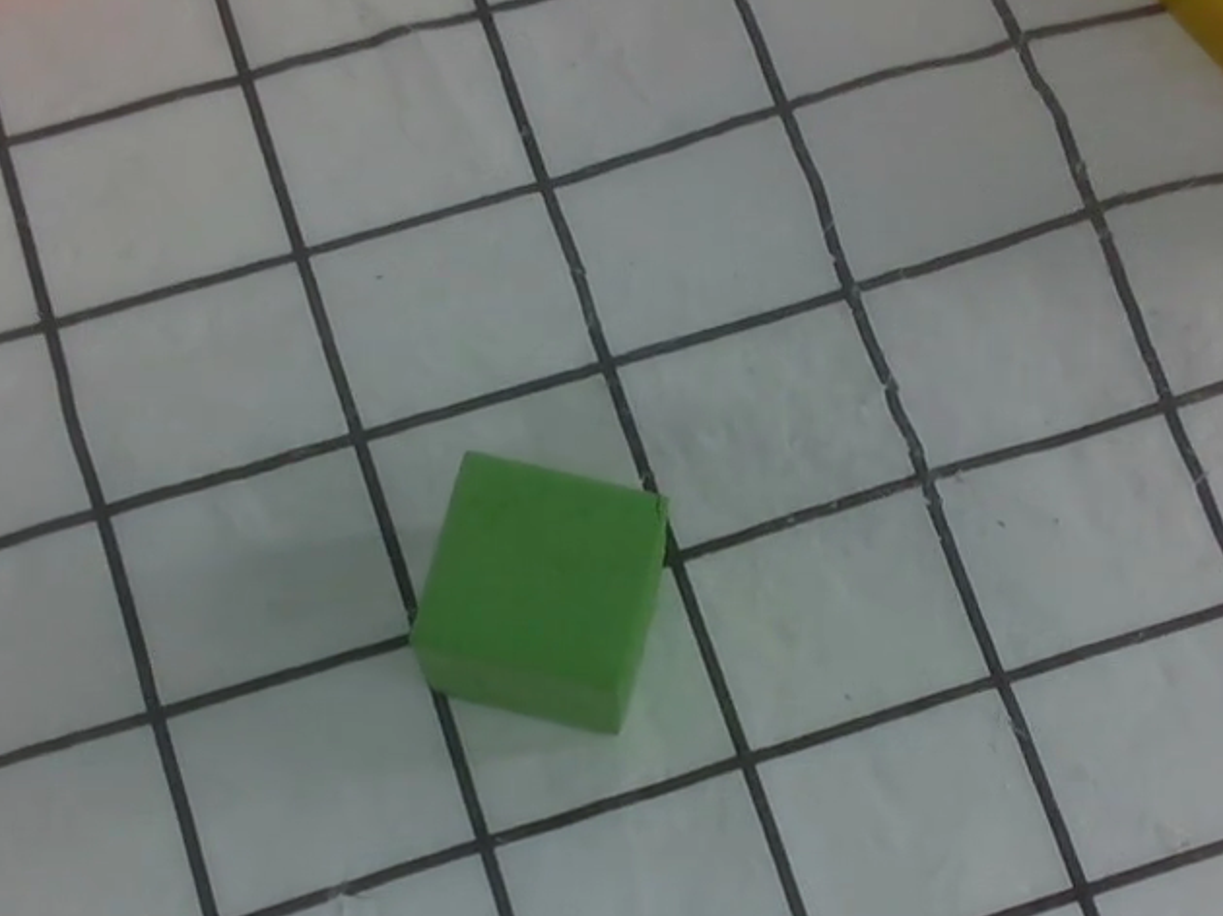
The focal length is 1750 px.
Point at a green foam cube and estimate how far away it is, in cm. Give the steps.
Location: (550, 556)
Opposite edges: (432, 566), (649, 618)
Apparent size = √((649 − 432)² + (618 − 566)²) = 223 px
True size ≈ 3.6 cm
Distance from the camera = focal length × true size / apparent size = 1750 × 3.6 / 223 = 28.3 cm
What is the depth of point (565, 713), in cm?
30.0
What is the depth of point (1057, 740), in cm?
31.3
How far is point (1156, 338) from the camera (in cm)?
33.8
